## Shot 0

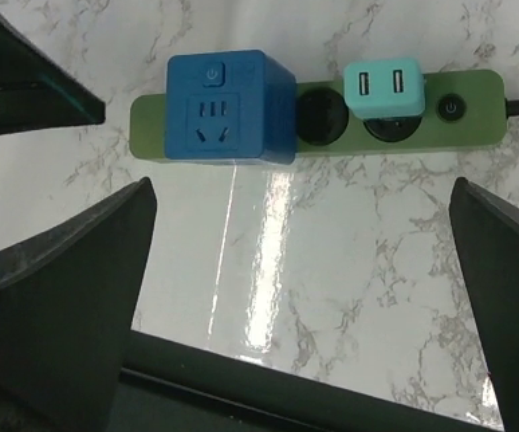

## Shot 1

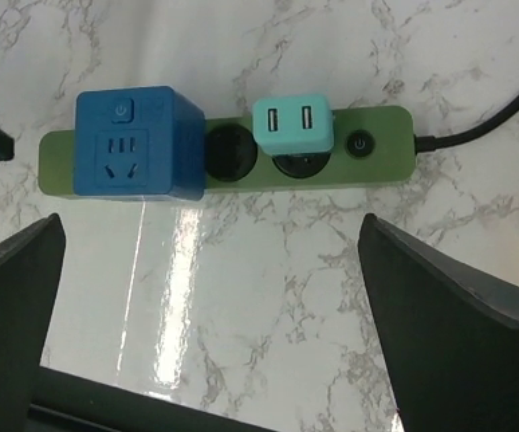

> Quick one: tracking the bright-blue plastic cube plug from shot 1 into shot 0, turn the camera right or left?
right
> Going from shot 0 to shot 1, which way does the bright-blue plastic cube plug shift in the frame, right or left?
left
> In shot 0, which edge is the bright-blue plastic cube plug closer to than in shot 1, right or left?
right
